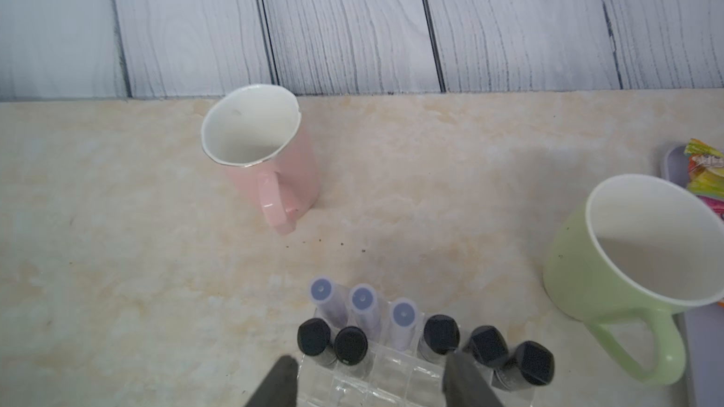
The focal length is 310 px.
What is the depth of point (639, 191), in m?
0.22
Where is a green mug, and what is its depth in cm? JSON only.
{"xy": [652, 228], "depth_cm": 22.8}
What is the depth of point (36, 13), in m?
0.37
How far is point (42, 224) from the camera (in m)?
0.34
